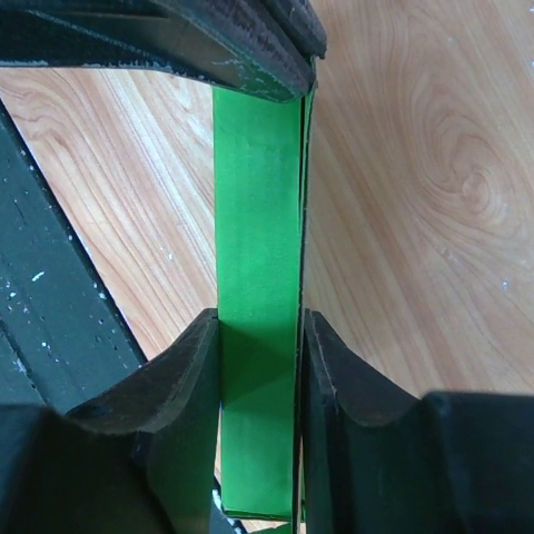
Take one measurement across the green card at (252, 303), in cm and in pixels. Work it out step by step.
True size ≈ 2.2 cm
Opposite edges: (218, 302), (299, 306)
Apparent size = √((299 - 218)² + (306 - 302)²) = 81 px
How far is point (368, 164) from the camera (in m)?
0.190
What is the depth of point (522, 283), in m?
0.185
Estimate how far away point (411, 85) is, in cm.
18.0
